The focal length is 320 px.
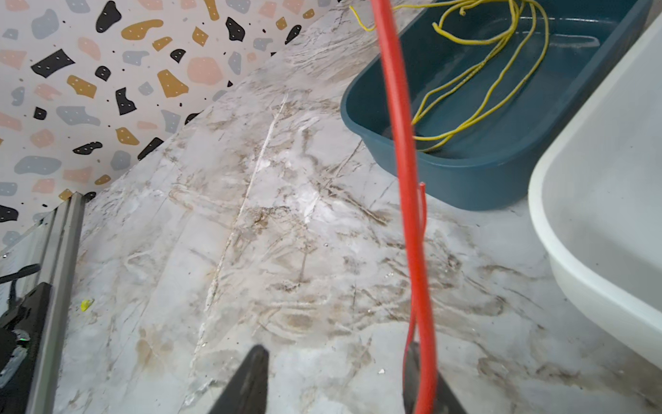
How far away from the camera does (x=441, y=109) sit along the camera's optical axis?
0.303m

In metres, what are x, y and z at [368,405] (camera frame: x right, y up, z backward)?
(0.022, -0.109, -0.203)

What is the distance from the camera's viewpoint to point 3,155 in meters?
0.531

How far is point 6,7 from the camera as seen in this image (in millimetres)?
447

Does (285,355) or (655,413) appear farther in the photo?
(285,355)

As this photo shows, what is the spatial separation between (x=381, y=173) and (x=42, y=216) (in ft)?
2.124

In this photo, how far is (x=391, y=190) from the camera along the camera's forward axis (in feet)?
0.929

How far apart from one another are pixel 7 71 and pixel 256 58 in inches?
15.07

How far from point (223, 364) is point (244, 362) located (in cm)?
19.9

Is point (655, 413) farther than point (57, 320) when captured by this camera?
No

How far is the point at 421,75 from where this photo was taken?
318mm

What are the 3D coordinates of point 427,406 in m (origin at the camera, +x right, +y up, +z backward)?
(0.021, -0.040, -0.075)

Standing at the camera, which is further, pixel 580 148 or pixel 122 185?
pixel 122 185

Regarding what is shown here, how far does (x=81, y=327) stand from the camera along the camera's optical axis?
0.369 meters

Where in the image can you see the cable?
[396,90]

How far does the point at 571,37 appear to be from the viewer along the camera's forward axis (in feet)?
0.925

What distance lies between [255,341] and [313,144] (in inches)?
7.85

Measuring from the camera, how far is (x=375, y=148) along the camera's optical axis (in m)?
0.260
